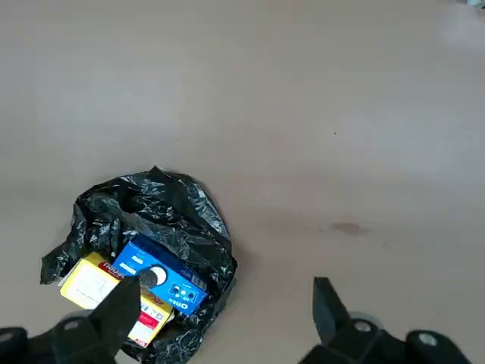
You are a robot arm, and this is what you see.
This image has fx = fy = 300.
the black bag at column 174, row 205 forward separation from the fingertips along the gripper's pointing direction - 33.4 centimetres.
the blue snack at column 164, row 277 forward separation from the fingertips along the gripper's pointing direction - 36.7 centimetres.
the blue snack at column 164, row 277 sideways distance from gripper - 14.6 centimetres to the left.
sideways move to the black bag at column 174, row 205 - 11.3 centimetres to the left.
